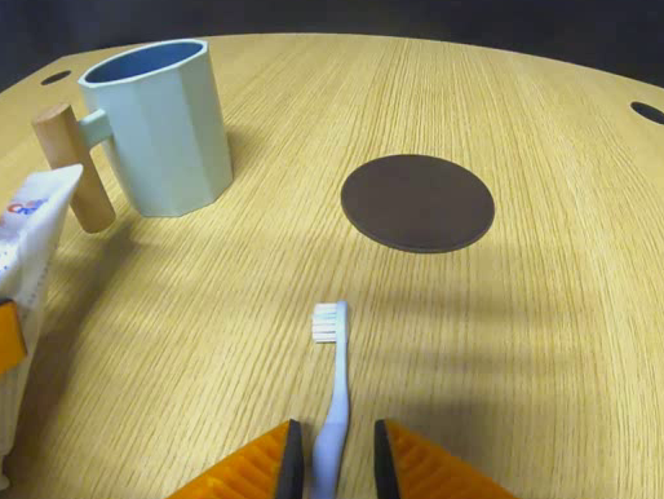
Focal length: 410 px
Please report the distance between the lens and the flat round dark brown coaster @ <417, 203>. 22.1 centimeters
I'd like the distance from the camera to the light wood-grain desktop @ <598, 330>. 16.1 centimeters
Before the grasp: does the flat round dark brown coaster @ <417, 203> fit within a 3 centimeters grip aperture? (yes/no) No
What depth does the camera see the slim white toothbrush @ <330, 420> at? 13.7 centimeters
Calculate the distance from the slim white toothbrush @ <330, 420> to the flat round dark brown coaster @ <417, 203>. 13.7 centimeters
